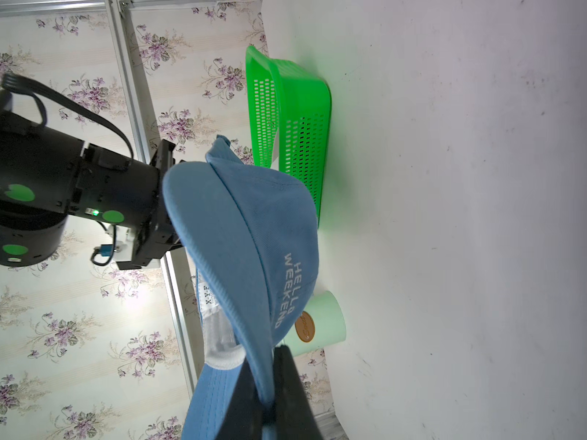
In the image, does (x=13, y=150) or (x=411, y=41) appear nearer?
(x=13, y=150)

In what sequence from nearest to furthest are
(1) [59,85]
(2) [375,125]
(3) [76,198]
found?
(3) [76,198]
(2) [375,125]
(1) [59,85]

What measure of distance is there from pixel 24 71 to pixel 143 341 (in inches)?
28.70

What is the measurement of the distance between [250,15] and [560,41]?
0.769 m

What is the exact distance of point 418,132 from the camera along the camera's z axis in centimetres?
25.2

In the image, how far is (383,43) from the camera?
0.269m

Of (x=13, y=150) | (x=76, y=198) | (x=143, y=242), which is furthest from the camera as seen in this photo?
(x=143, y=242)

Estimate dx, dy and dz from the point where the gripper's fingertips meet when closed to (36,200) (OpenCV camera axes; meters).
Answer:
(-0.171, -0.062, 0.061)

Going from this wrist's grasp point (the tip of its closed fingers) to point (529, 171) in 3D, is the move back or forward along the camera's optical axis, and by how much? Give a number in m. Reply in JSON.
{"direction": "forward", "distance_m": 0.079}

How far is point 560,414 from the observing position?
0.623ft

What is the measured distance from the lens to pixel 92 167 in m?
0.172

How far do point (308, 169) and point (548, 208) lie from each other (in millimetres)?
314

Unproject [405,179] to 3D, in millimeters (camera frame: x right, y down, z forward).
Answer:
(121, -42, 281)

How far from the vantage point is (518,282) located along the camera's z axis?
19.7 centimetres

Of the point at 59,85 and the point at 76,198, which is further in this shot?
the point at 59,85

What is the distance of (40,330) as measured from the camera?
0.587 metres

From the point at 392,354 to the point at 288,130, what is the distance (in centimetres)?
34.7

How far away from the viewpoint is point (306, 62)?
454mm

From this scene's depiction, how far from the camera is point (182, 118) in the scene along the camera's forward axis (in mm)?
669

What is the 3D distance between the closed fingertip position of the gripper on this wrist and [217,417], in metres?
0.038

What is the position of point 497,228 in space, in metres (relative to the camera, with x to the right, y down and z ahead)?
(0.153, 0.006, 0.202)

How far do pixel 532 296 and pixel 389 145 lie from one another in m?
0.177

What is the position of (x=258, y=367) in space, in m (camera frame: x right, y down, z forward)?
(-0.010, 0.039, 0.070)

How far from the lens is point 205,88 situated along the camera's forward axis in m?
0.681

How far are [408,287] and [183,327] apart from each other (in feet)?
1.871

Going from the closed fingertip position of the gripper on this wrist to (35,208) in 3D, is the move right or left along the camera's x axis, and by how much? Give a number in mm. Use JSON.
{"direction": "left", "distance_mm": 196}

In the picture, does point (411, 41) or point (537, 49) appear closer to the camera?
point (537, 49)
